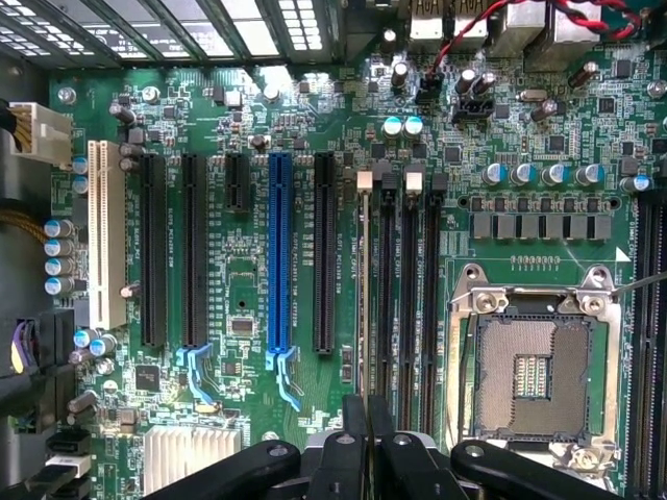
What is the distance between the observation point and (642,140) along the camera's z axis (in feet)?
0.590

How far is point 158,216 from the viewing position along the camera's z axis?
19.3cm

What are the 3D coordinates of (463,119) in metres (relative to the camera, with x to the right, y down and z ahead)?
(0.059, -0.062, 0.185)

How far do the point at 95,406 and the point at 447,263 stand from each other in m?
0.186

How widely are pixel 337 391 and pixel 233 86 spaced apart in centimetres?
15.2

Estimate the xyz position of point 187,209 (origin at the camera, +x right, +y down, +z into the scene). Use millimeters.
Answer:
(-68, -21, 190)

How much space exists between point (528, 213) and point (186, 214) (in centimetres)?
15.7

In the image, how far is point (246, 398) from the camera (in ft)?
0.647

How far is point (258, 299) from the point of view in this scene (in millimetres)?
195

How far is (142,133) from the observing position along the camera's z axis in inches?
7.63

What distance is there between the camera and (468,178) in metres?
0.186

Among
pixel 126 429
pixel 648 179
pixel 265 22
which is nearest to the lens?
pixel 265 22

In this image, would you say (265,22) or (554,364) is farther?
(554,364)

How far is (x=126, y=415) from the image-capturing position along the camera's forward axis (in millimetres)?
201

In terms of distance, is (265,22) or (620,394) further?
(620,394)

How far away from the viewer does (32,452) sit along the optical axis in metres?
0.198

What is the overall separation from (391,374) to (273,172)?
10.7cm

